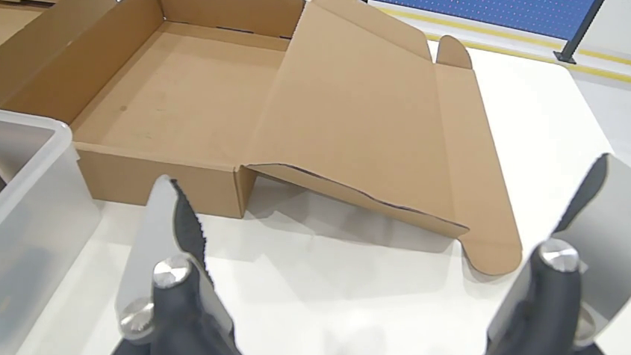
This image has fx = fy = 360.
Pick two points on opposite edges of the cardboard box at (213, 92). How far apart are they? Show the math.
True span ≈ 47.7 cm
Edge pixels: (51, 61), (494, 147)
Span in the image = √((494 - 51)² + (147 - 61)²) = 451 px
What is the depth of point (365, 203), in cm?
28.1
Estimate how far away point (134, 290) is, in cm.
8.2
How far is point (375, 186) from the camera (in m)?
0.317
